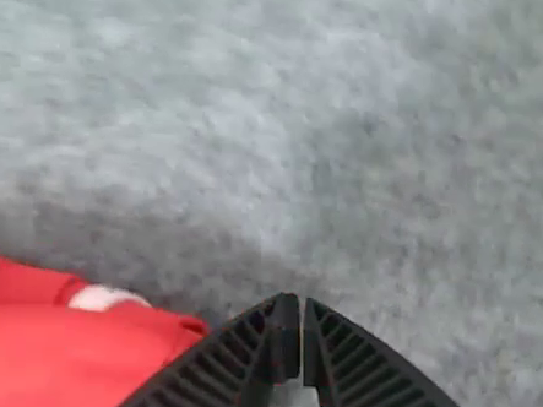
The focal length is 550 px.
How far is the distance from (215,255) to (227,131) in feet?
0.103

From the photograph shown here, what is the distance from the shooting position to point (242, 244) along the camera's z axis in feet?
0.465

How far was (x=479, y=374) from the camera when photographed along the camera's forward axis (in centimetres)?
14.5

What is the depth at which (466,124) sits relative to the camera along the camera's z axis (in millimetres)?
134

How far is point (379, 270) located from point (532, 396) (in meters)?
0.057

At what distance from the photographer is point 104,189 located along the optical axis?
142 mm

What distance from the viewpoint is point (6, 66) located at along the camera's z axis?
13.8cm

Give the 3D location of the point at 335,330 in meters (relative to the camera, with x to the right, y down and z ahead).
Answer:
(0.013, 0.026, 0.114)

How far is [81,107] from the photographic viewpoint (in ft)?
0.454

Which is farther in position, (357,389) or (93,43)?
(93,43)

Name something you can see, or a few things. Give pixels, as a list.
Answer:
- red shirt [26,381]

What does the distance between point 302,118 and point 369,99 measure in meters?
0.017

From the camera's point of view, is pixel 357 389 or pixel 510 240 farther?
pixel 510 240

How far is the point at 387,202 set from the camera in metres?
0.138

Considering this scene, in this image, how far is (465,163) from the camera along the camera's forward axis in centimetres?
13.6

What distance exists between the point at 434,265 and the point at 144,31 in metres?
0.092

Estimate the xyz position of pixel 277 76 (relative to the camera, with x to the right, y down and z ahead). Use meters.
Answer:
(0.002, -0.031, 0.134)
